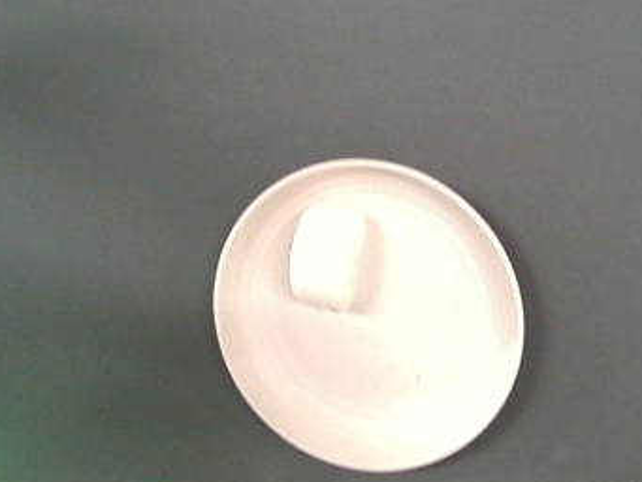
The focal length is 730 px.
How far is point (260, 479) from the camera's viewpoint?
51.7cm

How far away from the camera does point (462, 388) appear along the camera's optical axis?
0.441 m

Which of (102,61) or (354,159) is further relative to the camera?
(102,61)

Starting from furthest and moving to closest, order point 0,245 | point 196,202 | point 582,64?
point 0,245 → point 196,202 → point 582,64

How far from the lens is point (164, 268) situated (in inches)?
20.07

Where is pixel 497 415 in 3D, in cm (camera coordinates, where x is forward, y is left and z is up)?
(45.5, -11.4, -11.2)

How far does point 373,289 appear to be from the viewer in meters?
0.459

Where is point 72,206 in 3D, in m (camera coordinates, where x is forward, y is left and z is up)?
(0.524, 0.167, 0.023)

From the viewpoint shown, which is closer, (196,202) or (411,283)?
(411,283)

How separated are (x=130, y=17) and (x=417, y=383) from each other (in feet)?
0.969

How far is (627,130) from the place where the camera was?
39.9 centimetres

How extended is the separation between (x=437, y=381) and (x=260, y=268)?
0.133 meters

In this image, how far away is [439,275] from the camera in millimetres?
444

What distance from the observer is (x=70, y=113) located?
511mm

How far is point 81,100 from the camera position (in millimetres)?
507

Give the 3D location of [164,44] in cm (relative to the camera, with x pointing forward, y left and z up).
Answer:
(48.0, 9.7, 12.4)

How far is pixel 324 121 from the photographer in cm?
45.6

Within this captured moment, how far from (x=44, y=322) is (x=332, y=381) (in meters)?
0.218

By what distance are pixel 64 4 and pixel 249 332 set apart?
0.798ft

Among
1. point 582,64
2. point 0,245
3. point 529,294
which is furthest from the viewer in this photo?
point 0,245

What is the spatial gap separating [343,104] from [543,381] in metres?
0.212

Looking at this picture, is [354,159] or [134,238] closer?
[354,159]

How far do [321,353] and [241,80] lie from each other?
0.180 meters
